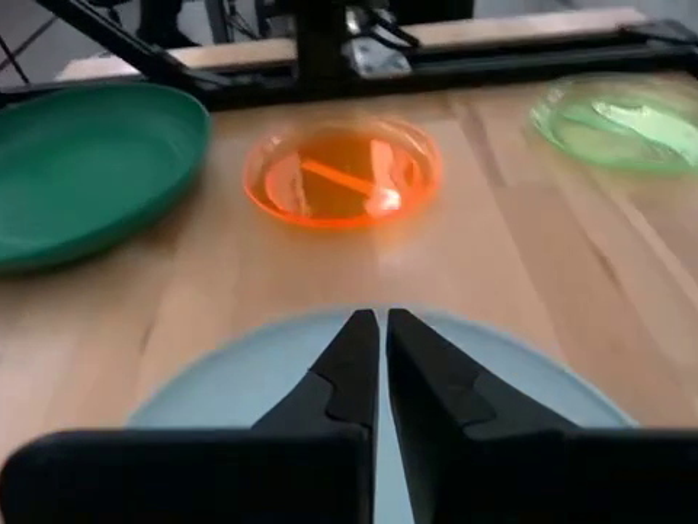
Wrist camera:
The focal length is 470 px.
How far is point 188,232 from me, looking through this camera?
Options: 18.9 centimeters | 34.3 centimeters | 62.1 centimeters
34.3 centimeters
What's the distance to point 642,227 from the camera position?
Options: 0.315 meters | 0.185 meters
0.315 meters
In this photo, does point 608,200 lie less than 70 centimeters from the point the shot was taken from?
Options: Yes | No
Yes
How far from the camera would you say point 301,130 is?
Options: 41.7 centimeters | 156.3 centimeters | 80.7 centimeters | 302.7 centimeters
41.7 centimeters
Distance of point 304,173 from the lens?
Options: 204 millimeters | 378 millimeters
378 millimeters
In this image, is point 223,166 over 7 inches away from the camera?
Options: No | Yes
Yes
